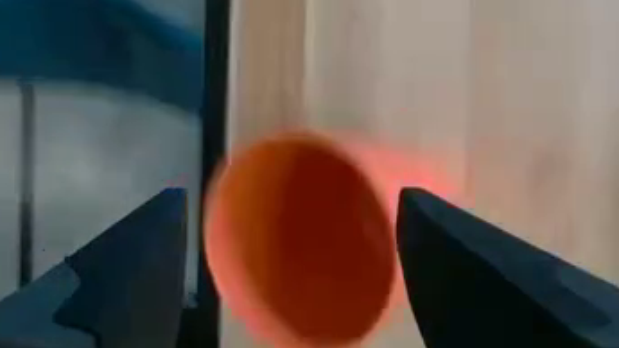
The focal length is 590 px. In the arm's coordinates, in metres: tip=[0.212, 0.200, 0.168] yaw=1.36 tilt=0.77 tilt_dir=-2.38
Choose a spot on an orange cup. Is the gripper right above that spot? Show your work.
Orange cup: pixel (323, 248)
Where the gripper would land: (530, 176)
Offset right in the image ≈ -0.088 m
Offset up in the image ≈ -0.036 m
Image right, in the arm's axes = (cos(yaw), sin(yaw)) = (cos(1.36), sin(1.36)) = (0.209, 0.978)
Image up, in the arm's axes = (-sin(yaw), cos(yaw)) = (-0.978, 0.209)
Move = offset right × image right + offset up × image up = -0.088 × (0.209, 0.978) + (-0.036) × (-0.978, 0.209) = (0.017, -0.094) m
Target = tip + move = (0.212, 0.200) + (0.017, -0.094) = (0.229, 0.106) m
Distance to move = √(0.017² + (-0.094)²) = 0.096 m
Lined up (within 0.02 m)? 0.096 ≥ 0.02, so no
